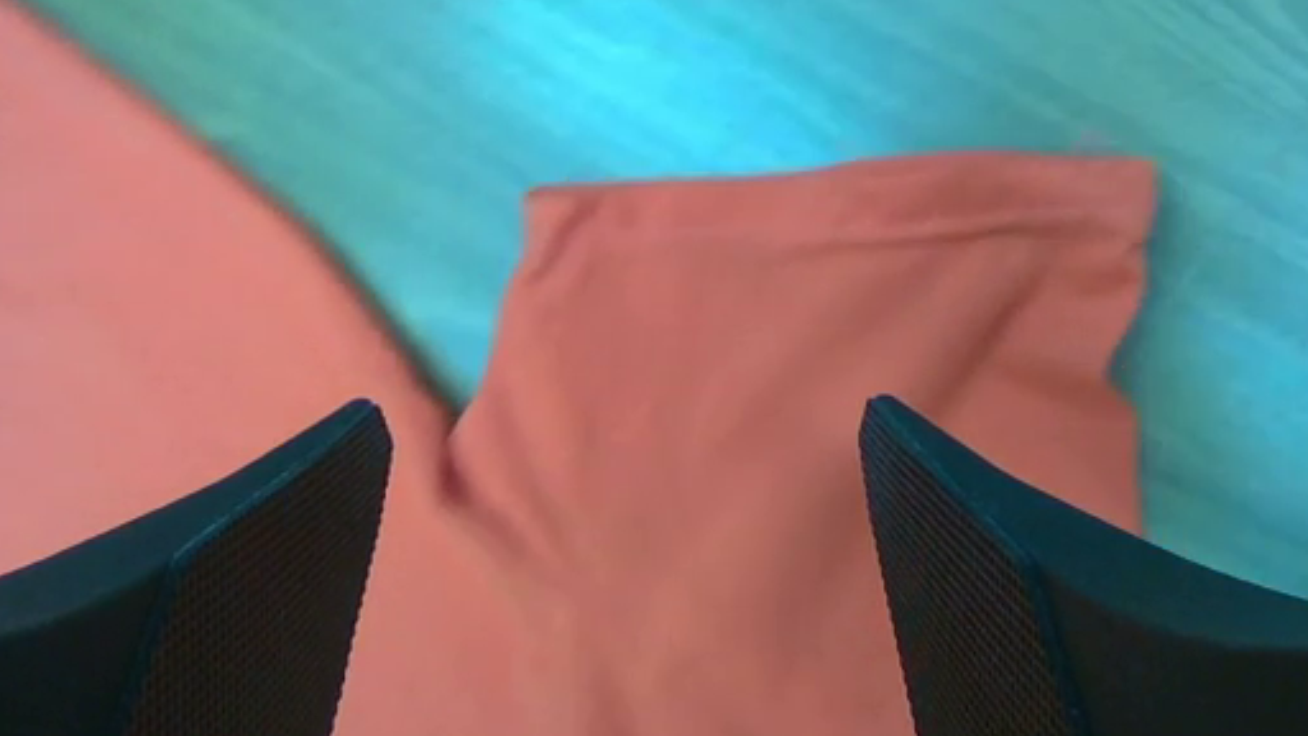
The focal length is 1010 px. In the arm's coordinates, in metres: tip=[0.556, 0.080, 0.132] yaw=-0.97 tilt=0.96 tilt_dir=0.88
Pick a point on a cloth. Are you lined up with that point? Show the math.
Cloth: at (627, 681)
Spot straight below the gripper: (793, 382)
Offset right in the picture ≈ -0.043 m
Offset up in the picture ≈ -0.076 m
Picture right, in the arm's axes = (cos(yaw), sin(yaw)) = (cos(-0.97), sin(-0.97)) = (0.565, -0.825)
Picture up, in the arm's axes = (-sin(yaw), cos(yaw)) = (0.825, 0.565)
Move = offset right × picture right + offset up × picture up = -0.043 × (0.565, -0.825) + (-0.076) × (0.825, 0.565) = (-0.087, -0.007) m
Target = tip + move = (0.556, 0.080) + (-0.087, -0.007) = (0.469, 0.073) m
Length of the move = √((-0.087)² + (-0.007)²) = 0.087 m
Lined up (within 0.02 m)? 0.087 ≥ 0.02, so no
